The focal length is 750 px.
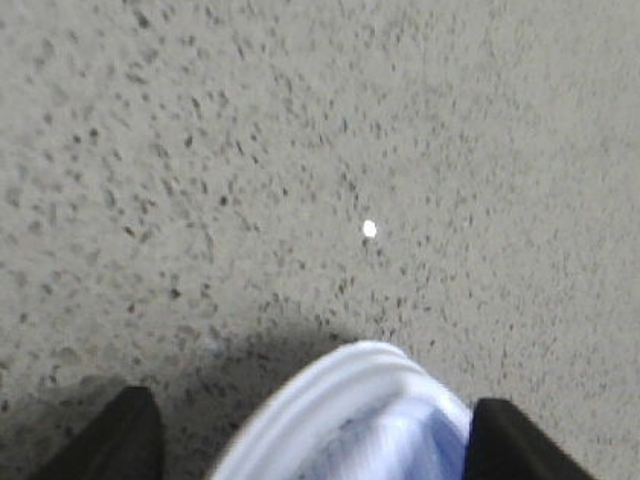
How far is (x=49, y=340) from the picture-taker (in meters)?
0.117

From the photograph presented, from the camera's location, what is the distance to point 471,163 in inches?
8.79

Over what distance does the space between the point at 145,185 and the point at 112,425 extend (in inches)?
1.93

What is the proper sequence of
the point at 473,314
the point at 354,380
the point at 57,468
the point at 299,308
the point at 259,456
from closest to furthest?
the point at 57,468 → the point at 259,456 → the point at 354,380 → the point at 299,308 → the point at 473,314

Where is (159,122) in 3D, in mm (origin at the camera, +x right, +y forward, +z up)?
(-29, 137, 21)

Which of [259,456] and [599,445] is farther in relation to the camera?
[599,445]

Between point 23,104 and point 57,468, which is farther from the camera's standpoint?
point 23,104

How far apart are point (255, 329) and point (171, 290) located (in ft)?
0.074

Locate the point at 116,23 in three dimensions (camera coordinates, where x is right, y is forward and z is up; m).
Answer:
(-0.036, 0.132, 0.038)

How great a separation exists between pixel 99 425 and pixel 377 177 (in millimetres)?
106

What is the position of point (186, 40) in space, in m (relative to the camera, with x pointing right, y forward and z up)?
(-0.025, 0.143, 0.038)

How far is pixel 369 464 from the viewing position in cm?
14.7

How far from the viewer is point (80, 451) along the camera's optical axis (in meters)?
0.091

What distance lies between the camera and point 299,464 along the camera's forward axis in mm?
124

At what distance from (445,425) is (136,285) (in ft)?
0.235

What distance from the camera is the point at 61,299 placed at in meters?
0.120

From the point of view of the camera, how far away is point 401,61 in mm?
200

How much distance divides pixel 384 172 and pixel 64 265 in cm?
9.2

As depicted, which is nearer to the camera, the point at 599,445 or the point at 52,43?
the point at 52,43

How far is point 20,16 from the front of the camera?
4.66 inches

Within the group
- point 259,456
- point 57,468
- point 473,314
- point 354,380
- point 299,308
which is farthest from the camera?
point 473,314

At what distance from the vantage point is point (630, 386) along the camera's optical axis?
307 millimetres
